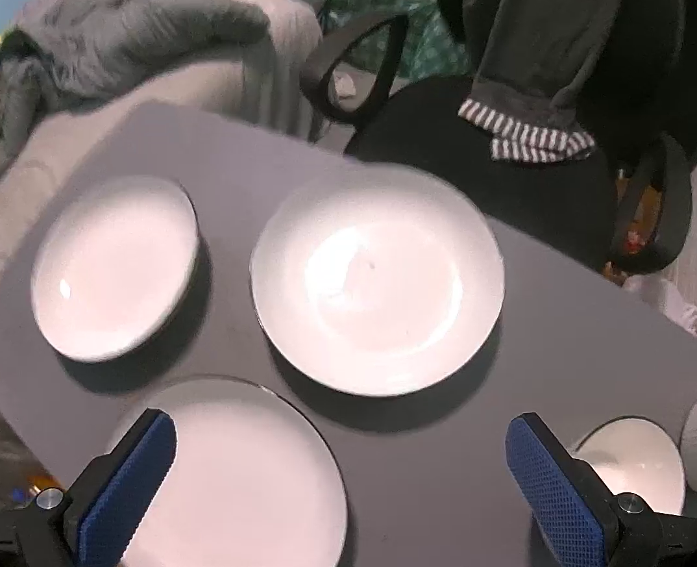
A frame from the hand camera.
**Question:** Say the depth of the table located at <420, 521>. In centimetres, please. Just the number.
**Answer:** 22.7

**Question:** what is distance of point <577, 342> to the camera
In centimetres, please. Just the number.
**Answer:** 27.1

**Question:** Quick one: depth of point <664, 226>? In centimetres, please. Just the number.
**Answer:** 38.0

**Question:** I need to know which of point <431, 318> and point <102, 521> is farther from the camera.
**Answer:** point <431, 318>

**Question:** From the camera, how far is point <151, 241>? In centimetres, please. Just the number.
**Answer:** 31.5

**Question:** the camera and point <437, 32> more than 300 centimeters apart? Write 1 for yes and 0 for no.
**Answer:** 0

